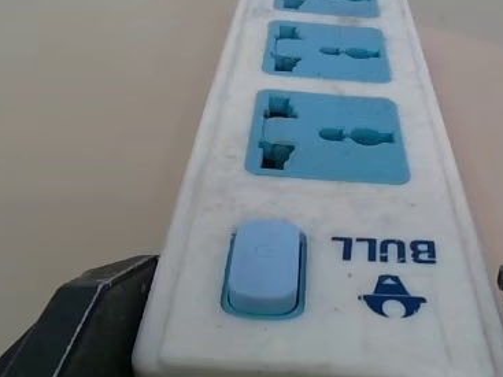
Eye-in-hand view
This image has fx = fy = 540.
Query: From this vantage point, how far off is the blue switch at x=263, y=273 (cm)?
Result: 8.0 centimetres
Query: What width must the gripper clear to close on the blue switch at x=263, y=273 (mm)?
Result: 11 millimetres
